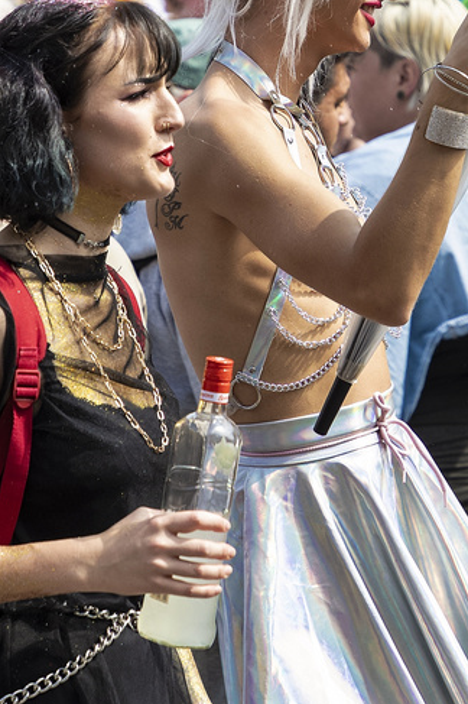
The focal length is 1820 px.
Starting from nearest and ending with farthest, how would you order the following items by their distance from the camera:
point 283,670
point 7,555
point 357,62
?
point 7,555, point 283,670, point 357,62

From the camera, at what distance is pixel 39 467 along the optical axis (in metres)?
2.22

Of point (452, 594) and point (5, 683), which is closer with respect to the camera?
point (5, 683)

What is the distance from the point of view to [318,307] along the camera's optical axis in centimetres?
261

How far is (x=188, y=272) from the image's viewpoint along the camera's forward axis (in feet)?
8.53

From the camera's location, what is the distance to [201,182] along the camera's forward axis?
2502 millimetres

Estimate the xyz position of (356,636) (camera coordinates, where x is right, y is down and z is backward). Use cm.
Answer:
(17, 40, -260)

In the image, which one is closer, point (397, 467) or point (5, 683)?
point (5, 683)

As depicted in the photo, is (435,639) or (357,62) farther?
(357,62)

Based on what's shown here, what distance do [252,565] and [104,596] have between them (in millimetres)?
372

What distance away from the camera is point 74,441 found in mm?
2224

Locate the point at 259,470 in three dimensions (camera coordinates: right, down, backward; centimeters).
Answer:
(4, 17, -263)

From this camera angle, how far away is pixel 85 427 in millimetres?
2232

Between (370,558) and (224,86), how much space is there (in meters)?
0.70

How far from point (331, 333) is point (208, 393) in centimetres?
56

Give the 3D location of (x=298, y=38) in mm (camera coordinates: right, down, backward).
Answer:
(92, -449, -2591)

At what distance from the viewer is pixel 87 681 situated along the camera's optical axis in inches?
88.0

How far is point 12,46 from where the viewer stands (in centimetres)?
230

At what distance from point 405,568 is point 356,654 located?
14 cm

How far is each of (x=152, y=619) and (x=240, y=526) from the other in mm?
509

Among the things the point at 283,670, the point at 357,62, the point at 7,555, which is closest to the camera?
the point at 7,555

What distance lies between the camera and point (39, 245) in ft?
7.54

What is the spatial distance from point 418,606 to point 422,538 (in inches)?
4.1
